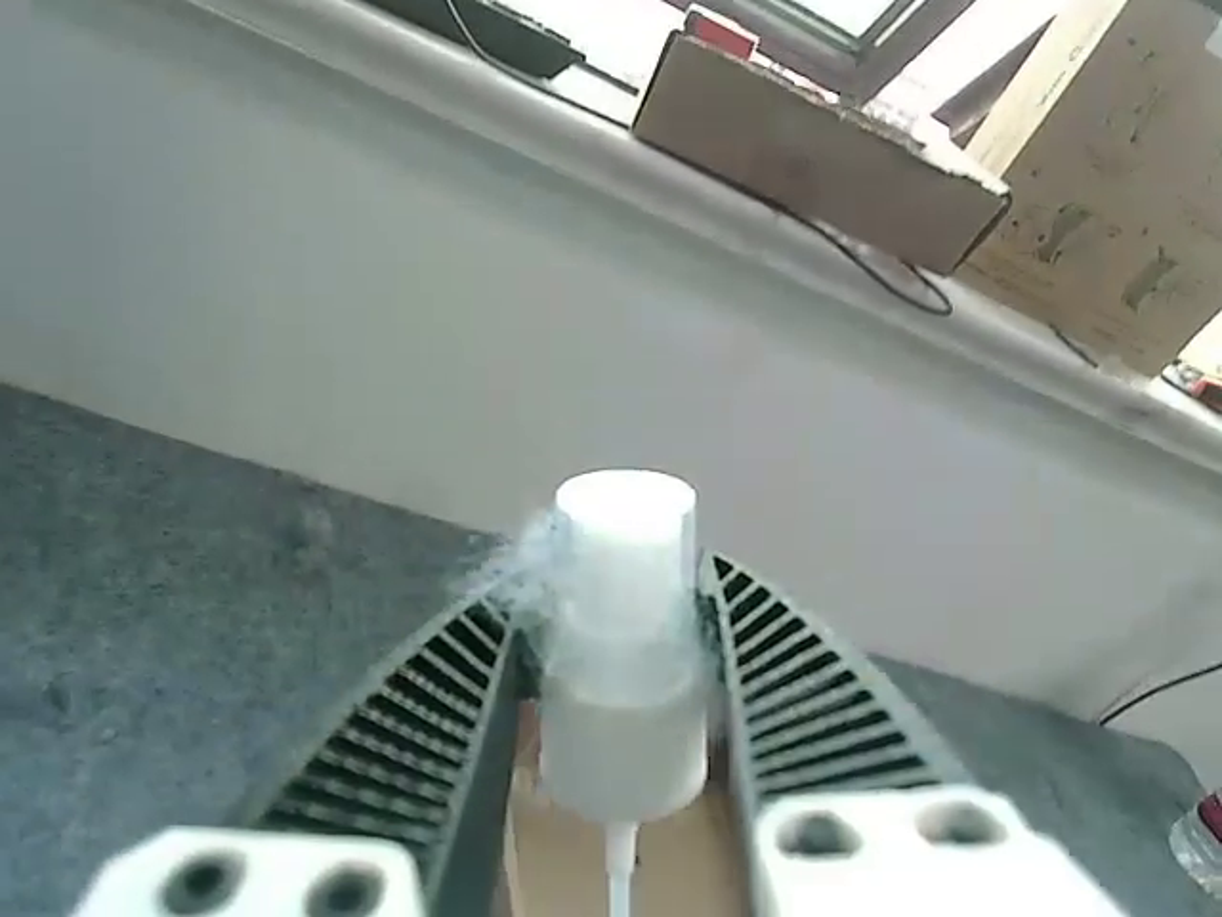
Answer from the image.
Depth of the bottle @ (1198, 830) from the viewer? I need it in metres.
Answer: Around 0.595 metres
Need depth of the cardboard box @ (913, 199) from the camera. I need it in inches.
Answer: Around 16.0 inches
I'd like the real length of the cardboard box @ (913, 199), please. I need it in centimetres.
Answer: Around 17.4 centimetres
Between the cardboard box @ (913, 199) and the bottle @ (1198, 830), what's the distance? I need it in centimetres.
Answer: Around 50.0 centimetres
